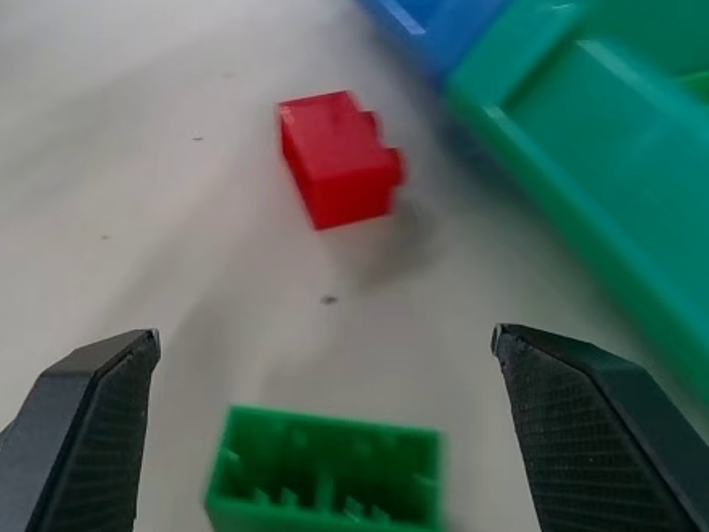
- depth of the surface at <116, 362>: 8.3 centimeters
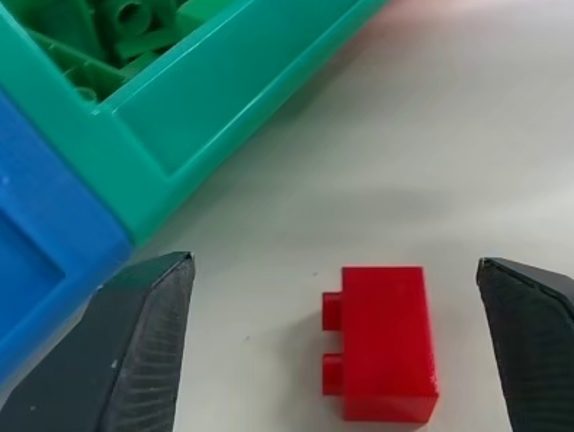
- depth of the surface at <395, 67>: 20.9 centimeters
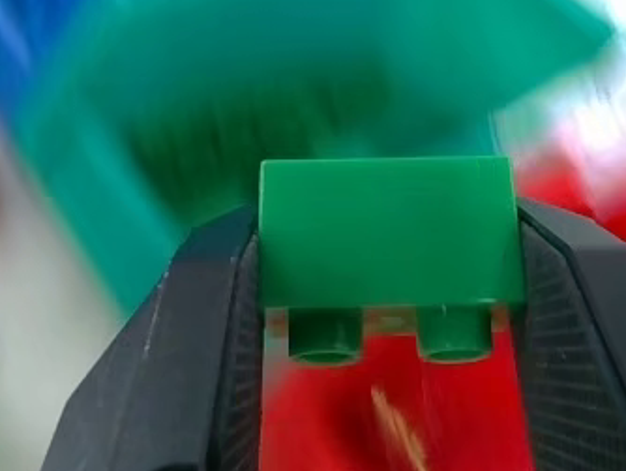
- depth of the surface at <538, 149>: 19.8 centimeters
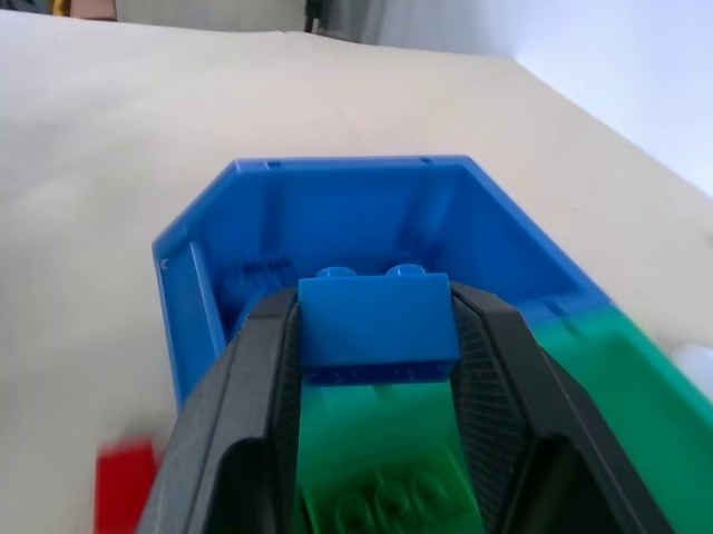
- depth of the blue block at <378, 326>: 8.5 centimeters
